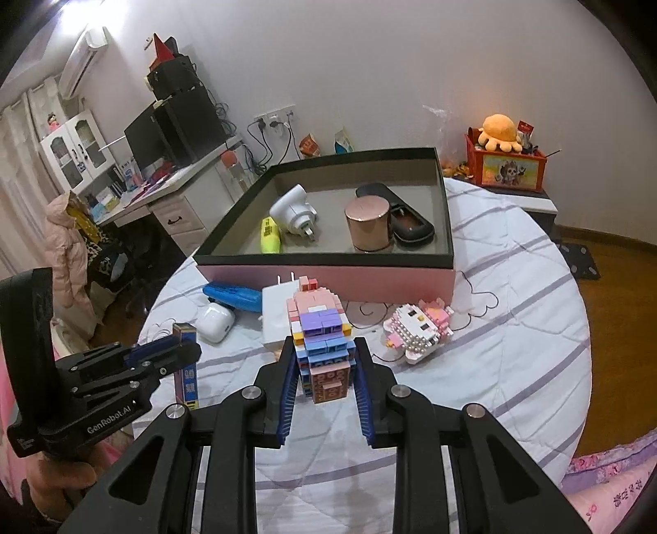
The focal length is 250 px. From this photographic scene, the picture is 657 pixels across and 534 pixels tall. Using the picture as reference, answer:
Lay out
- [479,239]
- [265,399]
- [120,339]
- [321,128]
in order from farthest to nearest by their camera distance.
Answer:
[120,339]
[321,128]
[479,239]
[265,399]

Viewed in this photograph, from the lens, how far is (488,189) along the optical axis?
78.7 centimetres

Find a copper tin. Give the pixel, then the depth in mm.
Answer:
(368,224), 233 mm

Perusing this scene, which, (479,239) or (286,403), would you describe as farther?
(479,239)

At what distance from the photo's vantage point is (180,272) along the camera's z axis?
377 millimetres

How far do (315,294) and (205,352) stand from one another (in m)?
0.197

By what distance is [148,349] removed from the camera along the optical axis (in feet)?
0.523

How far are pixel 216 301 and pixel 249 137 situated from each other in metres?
1.247

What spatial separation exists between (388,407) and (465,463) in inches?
1.31

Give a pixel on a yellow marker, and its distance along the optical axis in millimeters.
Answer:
(271, 236), 322 millimeters

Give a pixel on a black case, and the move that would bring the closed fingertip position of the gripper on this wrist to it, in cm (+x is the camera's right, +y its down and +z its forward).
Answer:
[405, 219], offset (9.3, -10.8, 14.9)

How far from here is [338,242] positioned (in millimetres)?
304

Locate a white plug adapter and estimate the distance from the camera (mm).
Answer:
(292, 213), 305 mm

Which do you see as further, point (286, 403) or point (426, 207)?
point (426, 207)

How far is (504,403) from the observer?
134mm

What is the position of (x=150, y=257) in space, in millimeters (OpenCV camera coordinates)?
(-1179, -167, 1437)

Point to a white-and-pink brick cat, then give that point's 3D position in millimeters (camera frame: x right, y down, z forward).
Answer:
(419,329), at (71, 35, 177)

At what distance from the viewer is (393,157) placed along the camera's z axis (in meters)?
0.337

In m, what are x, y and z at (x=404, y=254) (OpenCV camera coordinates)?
(0.061, -0.020, 0.184)

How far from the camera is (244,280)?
10.71 inches

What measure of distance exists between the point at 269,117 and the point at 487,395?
136.3 cm

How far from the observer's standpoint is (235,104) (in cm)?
105.3
